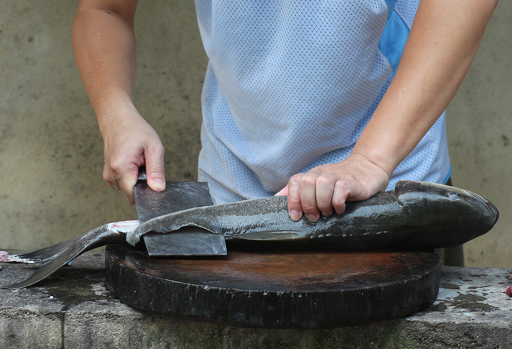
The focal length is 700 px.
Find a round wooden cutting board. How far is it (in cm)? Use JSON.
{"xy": [277, 285], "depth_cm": 81.4}
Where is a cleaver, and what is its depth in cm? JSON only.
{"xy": [174, 204], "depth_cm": 100.6}
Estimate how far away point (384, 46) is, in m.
1.094
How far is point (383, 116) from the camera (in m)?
0.980
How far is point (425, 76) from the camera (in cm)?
96.9
